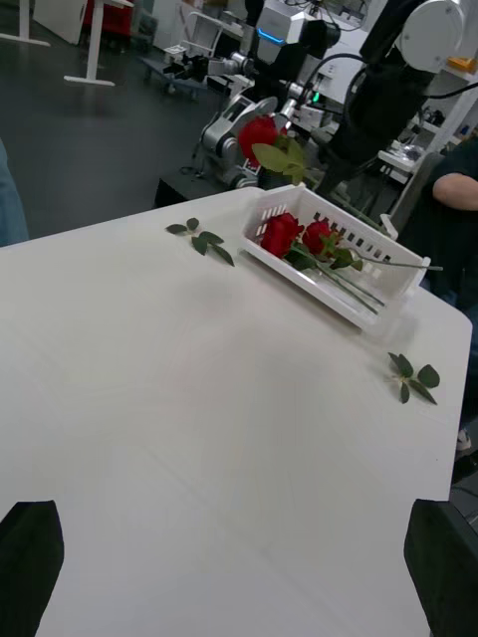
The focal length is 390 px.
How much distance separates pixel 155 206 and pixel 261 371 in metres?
2.075

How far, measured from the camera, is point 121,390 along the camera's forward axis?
476 millimetres

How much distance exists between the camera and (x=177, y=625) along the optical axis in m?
0.323

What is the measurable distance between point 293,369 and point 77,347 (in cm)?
31.8

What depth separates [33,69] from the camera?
12.161 feet

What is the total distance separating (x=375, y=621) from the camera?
0.380 metres

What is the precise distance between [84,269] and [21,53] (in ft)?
15.254

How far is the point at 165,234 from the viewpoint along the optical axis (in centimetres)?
78.9

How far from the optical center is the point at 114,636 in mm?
304

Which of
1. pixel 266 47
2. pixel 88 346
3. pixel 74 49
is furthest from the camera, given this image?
pixel 74 49

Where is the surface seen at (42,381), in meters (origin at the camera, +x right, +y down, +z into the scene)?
(-0.223, 0.072, 0.446)

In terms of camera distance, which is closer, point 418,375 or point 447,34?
point 447,34

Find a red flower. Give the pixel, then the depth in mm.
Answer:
(258, 131), 666 mm

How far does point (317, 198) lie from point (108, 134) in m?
2.824

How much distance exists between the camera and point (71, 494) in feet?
1.213

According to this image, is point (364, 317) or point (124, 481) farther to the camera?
point (364, 317)

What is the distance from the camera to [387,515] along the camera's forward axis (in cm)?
47.6

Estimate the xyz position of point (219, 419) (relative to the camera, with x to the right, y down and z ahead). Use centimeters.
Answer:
(-2.2, 12.8, 49.5)
